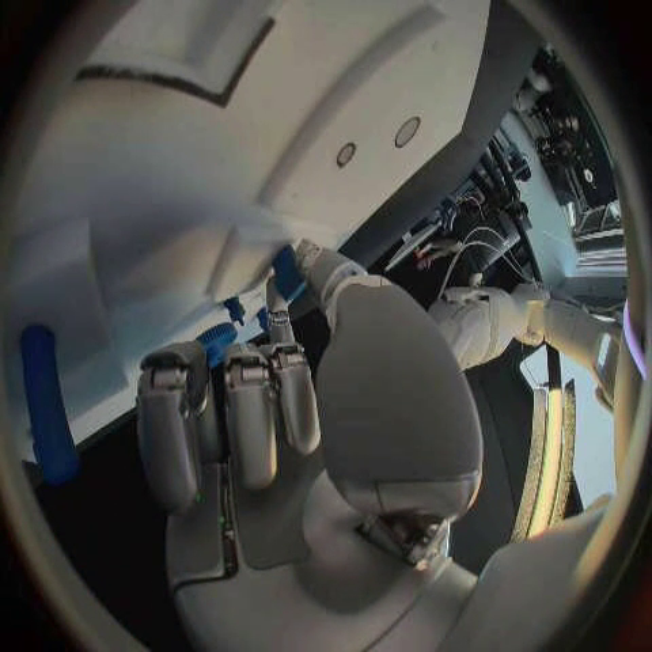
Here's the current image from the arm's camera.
Input: Is the surface at (188, 283) located more distant from the camera compared to the surface at (311, 235)?
Output: No
Input: Which is farther out, the surface at (203, 329) or the surface at (413, 151)?
Output: The surface at (203, 329)
Input: i need the depth for the surface at (258, 246)
Output: 10.5 cm
Input: distance camera the surface at (325, 215)
Output: 13.1 cm
Input: For this image, determine the depth of the surface at (385, 158).
Output: 10.5 cm
Input: What's the spatial distance between the surface at (311, 235) and the surface at (258, 246)?
Output: 5.4 cm
